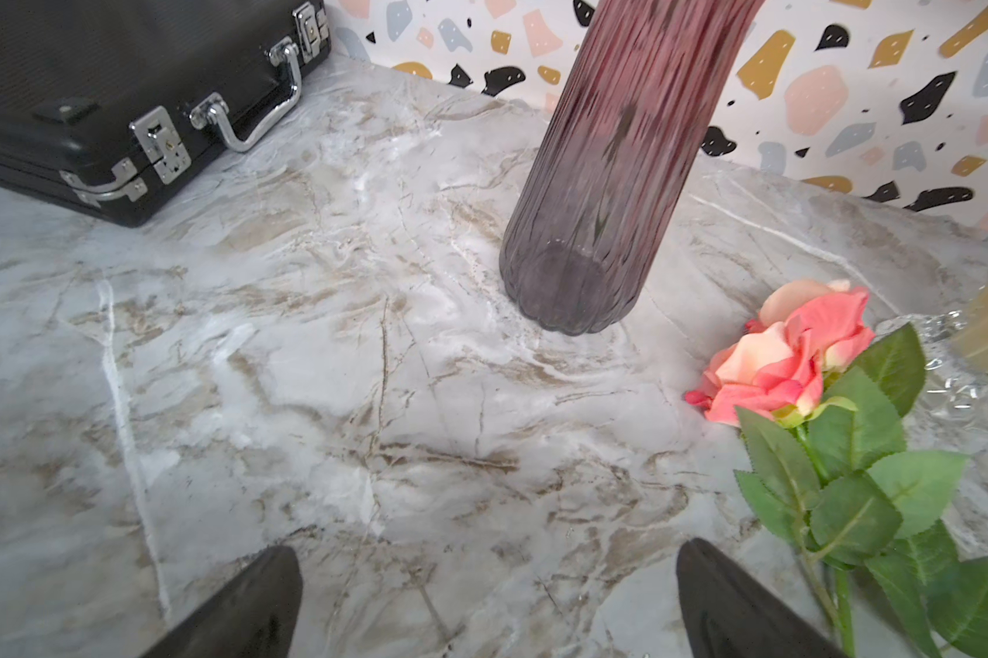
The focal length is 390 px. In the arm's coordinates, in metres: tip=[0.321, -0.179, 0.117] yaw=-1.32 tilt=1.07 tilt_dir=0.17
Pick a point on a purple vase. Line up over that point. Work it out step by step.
Purple vase: at (612, 173)
Where the gripper would land: (450, 592)
Error right in the image ≈ 0.065 m
Error up in the image ≈ 0.164 m
Image right, in the arm's axes = (cos(yaw), sin(yaw)) = (cos(-1.32), sin(-1.32)) = (0.248, -0.969)
Image up, in the arm's axes = (-sin(yaw), cos(yaw)) = (0.969, 0.248)
Move = error right * image right + error up * image up = 0.065 * (0.248, -0.969) + 0.164 * (0.969, 0.248) = (0.175, -0.022) m
Target = tip + move = (0.321, -0.179) + (0.175, -0.022) = (0.496, -0.201) m
Length of the move = sqrt(0.175^2 + (-0.022)^2) = 0.176 m
Lined up before moving (within 0.02 m)? 0.176 >= 0.02, so no
